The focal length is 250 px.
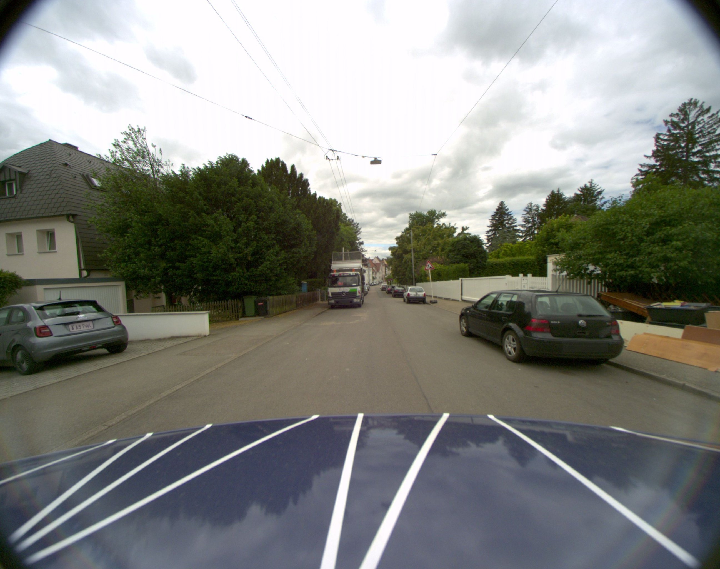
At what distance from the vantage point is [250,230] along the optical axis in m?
10.8

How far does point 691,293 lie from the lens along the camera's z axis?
656cm

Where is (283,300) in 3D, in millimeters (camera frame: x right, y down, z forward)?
(-4383, 740, 14169)

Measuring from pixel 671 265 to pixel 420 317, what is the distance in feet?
26.5

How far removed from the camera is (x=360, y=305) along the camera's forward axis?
18151 millimetres

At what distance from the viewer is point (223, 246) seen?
1022 centimetres

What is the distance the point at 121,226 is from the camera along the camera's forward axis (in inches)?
446

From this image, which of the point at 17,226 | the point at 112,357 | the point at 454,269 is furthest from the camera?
the point at 454,269

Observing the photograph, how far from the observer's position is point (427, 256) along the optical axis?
38.0 m

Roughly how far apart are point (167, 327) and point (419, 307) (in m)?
14.1

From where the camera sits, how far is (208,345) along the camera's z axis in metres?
7.47

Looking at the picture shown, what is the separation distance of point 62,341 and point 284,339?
15.6 ft

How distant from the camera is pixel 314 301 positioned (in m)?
21.4

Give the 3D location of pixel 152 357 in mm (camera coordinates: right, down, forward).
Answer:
(-5180, 1740, 6272)

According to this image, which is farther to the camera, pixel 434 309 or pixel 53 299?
pixel 434 309

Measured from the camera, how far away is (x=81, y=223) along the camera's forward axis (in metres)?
12.8

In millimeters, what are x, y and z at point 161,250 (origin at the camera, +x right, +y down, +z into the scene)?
(-8849, -1643, 11209)

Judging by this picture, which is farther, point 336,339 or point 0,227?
point 0,227

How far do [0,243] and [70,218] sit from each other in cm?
591

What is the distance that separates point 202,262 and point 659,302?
51.4ft

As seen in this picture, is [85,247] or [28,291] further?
[85,247]

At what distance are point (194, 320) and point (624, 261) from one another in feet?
41.2

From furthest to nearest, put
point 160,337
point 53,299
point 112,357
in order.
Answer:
point 53,299, point 160,337, point 112,357
